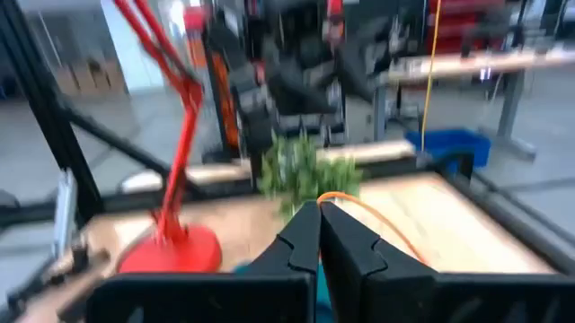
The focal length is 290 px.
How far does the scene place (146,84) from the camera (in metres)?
5.464

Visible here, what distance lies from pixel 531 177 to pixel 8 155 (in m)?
5.379

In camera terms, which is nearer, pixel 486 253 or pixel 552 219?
pixel 486 253

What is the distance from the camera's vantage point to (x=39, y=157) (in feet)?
11.031

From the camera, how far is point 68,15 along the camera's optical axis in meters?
4.650

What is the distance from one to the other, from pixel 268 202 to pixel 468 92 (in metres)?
4.420

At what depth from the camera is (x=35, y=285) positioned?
42.6cm

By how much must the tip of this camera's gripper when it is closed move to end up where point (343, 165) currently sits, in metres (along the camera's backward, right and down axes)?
(-0.308, 0.067, -0.016)

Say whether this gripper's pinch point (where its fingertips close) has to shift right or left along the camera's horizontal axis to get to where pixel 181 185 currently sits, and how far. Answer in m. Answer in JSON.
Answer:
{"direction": "left", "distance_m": 0.176}

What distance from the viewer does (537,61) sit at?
2152 millimetres

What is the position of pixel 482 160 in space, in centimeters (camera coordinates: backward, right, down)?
(-229.9, 153.6, -3.2)

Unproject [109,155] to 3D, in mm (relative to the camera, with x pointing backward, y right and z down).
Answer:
(-3241, -2024, -95)

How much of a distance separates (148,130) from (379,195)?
390.5 centimetres

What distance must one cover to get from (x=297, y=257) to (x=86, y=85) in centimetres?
631.6

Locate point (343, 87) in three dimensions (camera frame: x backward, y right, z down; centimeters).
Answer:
(-28.8, 5.4, -7.6)

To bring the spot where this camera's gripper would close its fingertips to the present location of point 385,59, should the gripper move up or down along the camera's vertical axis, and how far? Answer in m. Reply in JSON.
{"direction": "up", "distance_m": 0.134}

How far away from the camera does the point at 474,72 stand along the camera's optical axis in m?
2.147

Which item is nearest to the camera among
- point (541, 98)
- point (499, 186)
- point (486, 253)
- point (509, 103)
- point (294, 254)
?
point (294, 254)

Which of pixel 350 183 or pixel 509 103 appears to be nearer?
pixel 350 183

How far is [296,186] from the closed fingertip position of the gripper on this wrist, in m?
0.322

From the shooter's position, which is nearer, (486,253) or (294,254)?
(294,254)

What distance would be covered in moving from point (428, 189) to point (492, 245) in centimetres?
16.9

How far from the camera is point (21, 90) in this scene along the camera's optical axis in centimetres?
48.7

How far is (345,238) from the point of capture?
0.075m

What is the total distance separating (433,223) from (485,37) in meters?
3.329

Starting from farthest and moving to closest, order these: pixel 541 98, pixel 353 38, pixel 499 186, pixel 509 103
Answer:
pixel 541 98 → pixel 509 103 → pixel 499 186 → pixel 353 38

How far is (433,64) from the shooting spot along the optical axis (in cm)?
232.9
